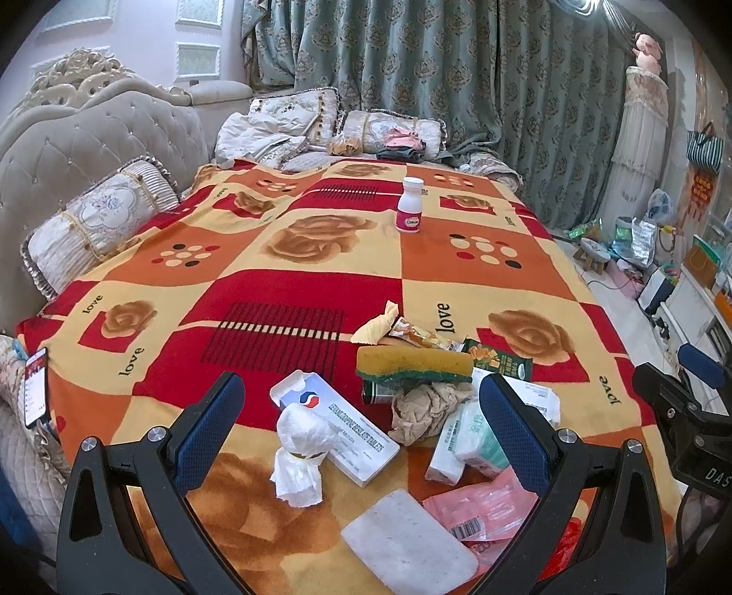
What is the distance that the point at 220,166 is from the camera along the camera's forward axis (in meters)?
1.187

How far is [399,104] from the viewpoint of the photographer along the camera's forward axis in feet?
4.942

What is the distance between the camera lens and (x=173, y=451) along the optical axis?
0.058 metres

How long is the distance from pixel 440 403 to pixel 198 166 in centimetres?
152.6

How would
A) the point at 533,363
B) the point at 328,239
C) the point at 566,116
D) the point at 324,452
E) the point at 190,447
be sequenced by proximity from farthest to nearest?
the point at 566,116
the point at 328,239
the point at 533,363
the point at 324,452
the point at 190,447

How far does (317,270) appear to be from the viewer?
0.429m

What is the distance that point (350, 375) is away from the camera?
0.286 meters

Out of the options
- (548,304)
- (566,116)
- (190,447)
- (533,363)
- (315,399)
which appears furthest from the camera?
(566,116)

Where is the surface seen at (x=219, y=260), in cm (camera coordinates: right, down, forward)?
(-29.3, -8.0, 52.1)

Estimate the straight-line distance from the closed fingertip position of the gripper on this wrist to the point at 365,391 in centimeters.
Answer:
13.0

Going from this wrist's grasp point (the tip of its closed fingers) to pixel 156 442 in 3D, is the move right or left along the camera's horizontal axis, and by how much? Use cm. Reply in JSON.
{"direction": "left", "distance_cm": 6.0}

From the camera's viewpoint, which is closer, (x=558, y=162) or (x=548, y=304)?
(x=548, y=304)

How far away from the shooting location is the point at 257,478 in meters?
0.192

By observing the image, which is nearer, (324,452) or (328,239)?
(324,452)

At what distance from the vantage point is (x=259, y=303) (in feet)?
1.189

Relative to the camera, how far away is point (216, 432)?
0.262 feet

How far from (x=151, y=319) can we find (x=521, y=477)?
0.498 metres

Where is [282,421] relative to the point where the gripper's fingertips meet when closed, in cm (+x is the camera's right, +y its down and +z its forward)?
(-5.7, 5.3, 5.3)

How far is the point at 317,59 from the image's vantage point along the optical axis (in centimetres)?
142.3

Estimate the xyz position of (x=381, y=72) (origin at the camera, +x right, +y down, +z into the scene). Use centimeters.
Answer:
(12.4, -151.5, 143.2)

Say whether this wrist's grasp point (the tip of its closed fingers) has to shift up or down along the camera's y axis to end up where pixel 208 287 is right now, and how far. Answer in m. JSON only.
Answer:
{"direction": "up", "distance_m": 0.055}

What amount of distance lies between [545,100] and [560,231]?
1.118m

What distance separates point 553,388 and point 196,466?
35.4cm

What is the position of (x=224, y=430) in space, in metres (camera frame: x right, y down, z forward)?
(-0.051, 0.048, 0.086)

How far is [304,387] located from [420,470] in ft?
0.427

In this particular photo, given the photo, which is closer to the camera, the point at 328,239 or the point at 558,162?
the point at 328,239

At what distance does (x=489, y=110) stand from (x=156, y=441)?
217.8 cm
